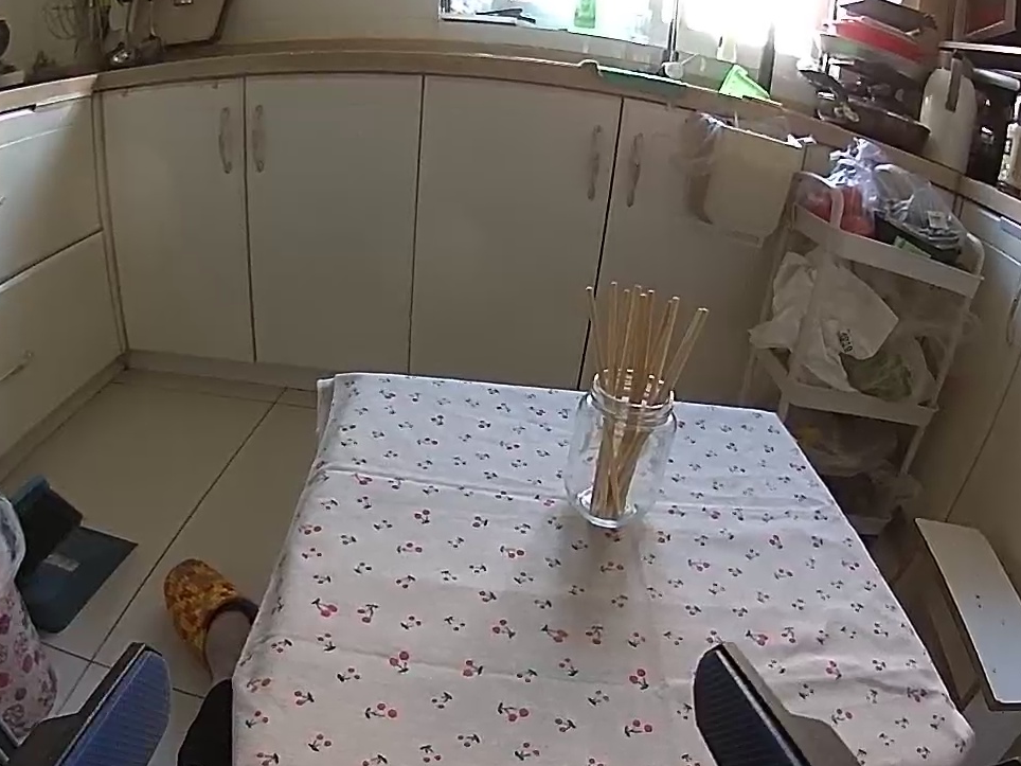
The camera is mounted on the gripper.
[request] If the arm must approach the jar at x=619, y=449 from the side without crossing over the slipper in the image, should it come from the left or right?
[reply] right
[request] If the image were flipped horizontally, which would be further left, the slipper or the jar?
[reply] the jar
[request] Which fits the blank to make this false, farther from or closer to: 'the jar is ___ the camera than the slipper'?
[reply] farther from
